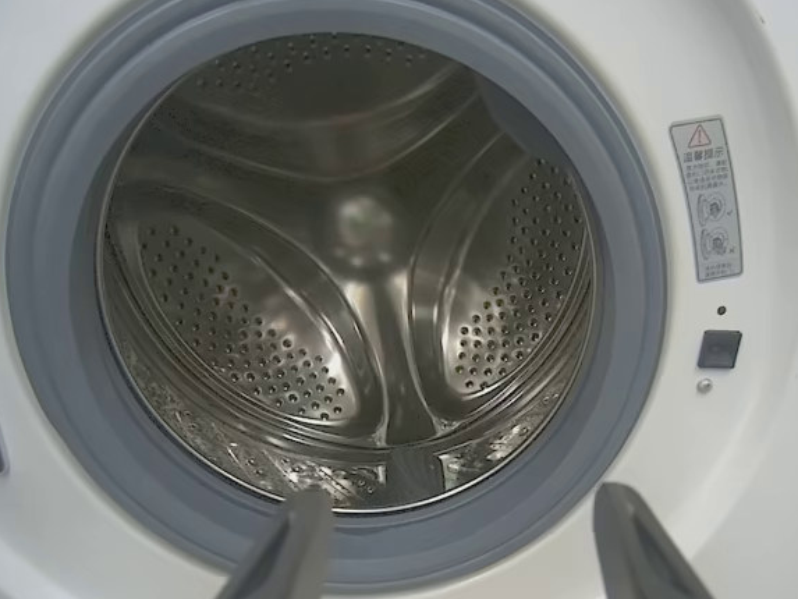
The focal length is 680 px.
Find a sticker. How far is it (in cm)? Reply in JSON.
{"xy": [699, 135], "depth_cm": 31.3}
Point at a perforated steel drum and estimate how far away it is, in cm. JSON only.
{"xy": [346, 268], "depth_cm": 66.6}
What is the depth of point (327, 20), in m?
0.27
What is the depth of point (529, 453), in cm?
40.8
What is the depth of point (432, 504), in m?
0.42
